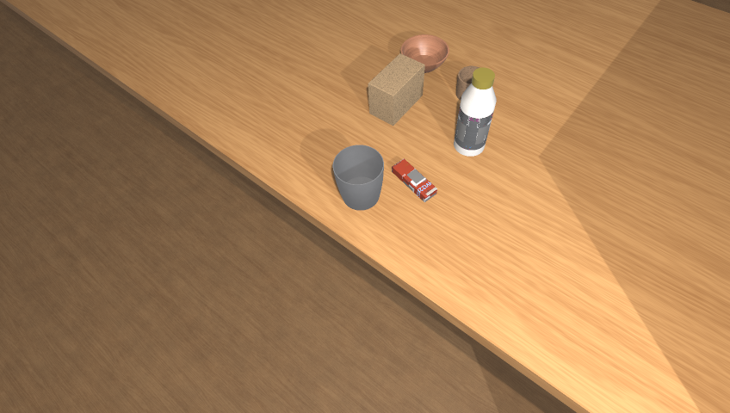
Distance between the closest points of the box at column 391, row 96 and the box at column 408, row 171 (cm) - 8.3 cm
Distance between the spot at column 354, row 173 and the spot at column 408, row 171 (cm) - 8.3 cm
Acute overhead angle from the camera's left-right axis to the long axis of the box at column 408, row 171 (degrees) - 52°
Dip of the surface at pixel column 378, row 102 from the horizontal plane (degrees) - 90°
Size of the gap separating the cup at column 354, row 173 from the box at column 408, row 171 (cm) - 3.3 cm
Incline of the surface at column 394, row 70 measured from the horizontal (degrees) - 0°
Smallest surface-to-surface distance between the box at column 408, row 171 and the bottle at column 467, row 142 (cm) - 8.3 cm
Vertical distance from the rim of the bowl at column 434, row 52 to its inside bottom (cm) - 3.0 cm
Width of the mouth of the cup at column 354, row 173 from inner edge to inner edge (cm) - 6.9 cm
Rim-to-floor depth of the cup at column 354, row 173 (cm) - 6.7 cm
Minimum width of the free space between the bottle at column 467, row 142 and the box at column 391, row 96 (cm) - 9.9 cm
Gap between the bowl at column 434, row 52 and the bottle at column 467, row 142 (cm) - 13.8 cm
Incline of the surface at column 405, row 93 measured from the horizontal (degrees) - 90°
